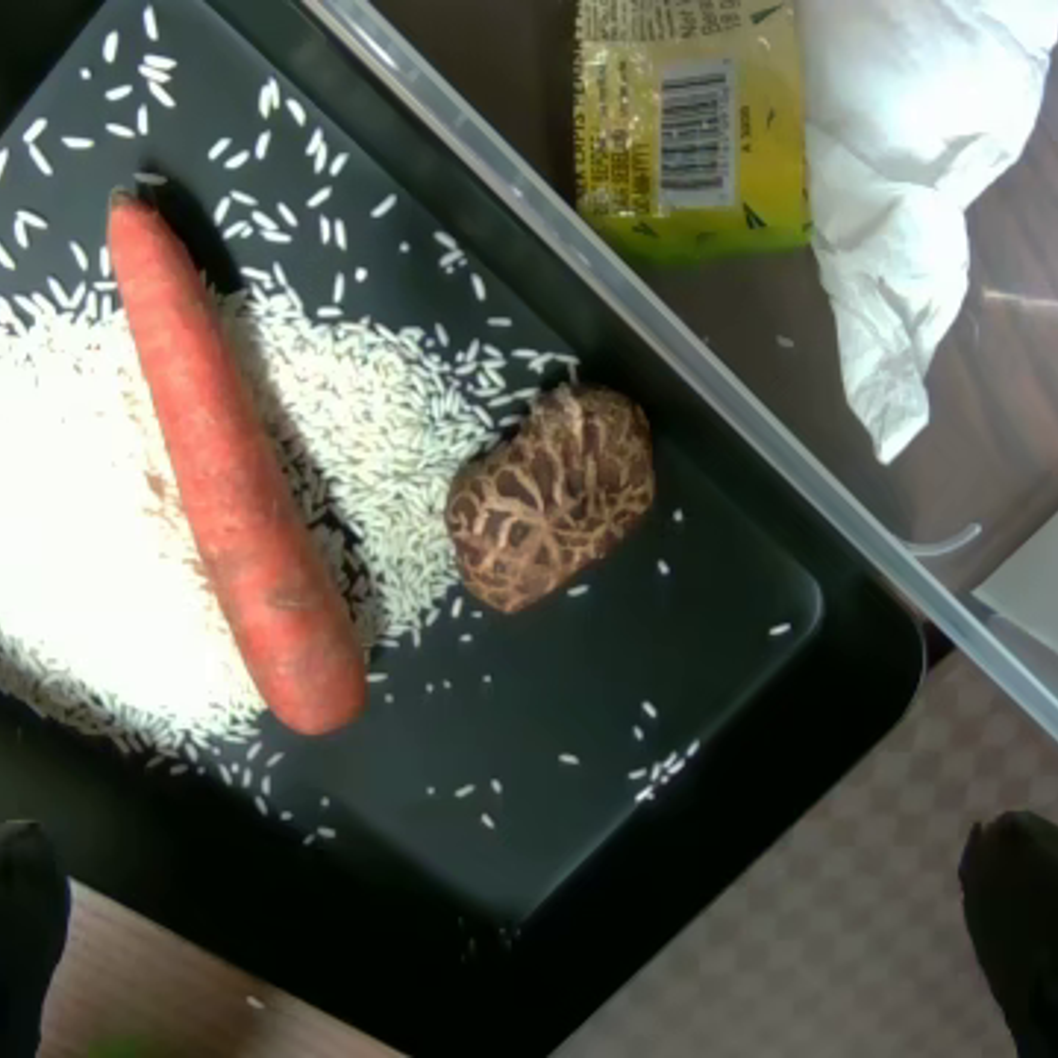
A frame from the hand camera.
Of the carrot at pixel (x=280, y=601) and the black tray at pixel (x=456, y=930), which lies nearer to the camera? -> the carrot
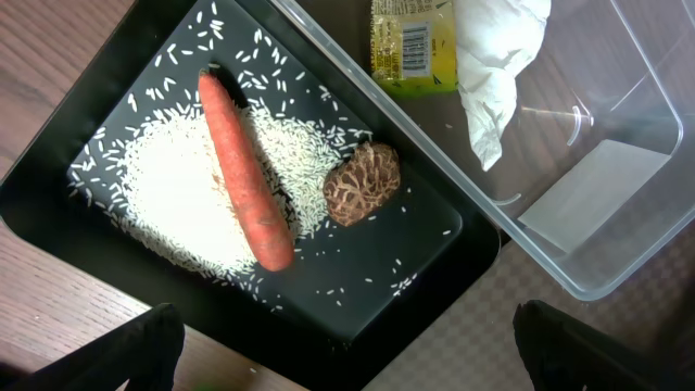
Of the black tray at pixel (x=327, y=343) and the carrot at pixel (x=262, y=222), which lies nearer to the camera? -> the carrot
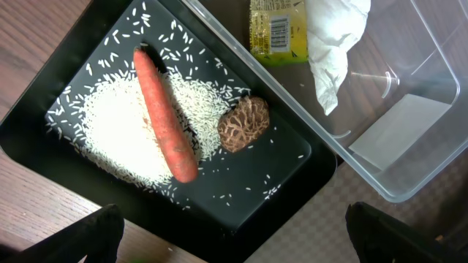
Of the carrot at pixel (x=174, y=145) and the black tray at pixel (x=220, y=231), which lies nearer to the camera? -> the carrot
